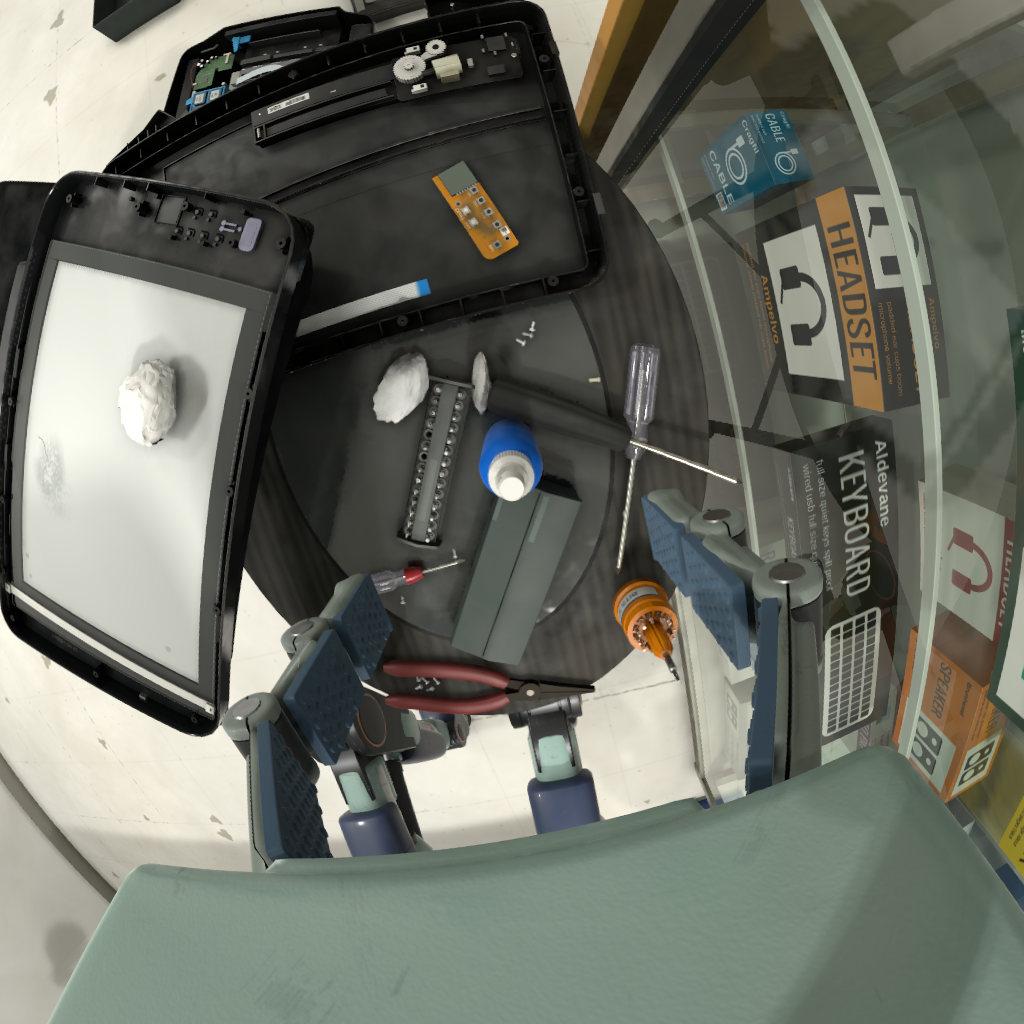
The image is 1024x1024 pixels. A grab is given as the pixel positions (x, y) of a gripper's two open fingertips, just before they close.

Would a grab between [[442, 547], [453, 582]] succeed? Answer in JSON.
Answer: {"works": false, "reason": "blocked"}

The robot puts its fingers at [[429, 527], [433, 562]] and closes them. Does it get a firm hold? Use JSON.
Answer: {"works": false, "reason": "finger_hits_object"}

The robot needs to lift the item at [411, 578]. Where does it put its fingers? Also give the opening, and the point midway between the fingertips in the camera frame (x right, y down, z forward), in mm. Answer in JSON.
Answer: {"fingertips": [[420, 554], [425, 587]], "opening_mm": 33, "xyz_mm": [-80, 53, 466]}

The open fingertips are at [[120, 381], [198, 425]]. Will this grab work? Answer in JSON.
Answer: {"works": true}

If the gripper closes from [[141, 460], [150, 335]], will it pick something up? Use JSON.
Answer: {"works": true}

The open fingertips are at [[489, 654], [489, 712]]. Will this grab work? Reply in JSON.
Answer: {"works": true}

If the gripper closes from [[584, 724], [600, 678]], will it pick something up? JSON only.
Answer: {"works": false, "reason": "off_balance"}

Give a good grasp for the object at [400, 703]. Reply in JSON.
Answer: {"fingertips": [[474, 716], [486, 655]]}

